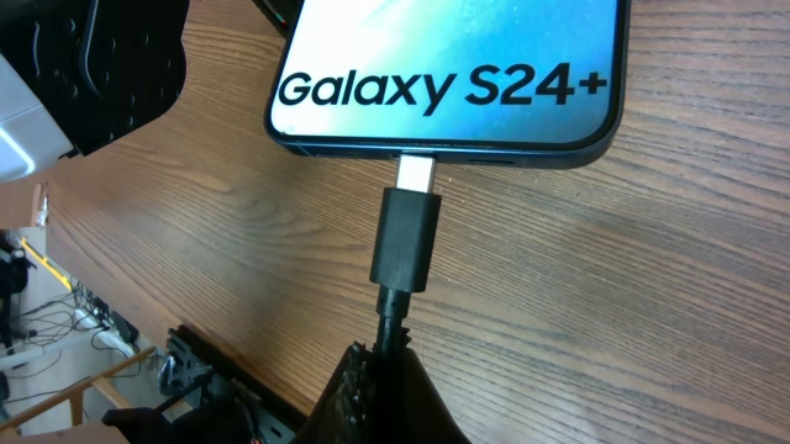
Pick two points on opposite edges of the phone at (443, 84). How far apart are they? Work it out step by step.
True span ≈ 7.5 cm
Edges: (274, 84), (623, 84)
Apparent span = 623 − 274 = 349 px
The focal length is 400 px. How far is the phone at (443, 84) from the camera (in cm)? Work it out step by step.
Distance = focal length × true span / apparent span = 400 × 7.5 / 349 = 8.6 cm
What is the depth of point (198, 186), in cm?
47.6
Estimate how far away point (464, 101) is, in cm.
8.0
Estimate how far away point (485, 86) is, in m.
0.079
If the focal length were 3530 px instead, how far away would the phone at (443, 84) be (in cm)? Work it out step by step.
Distance = focal length × true span / apparent span = 3530 × 7.5 / 349 = 75.9 cm
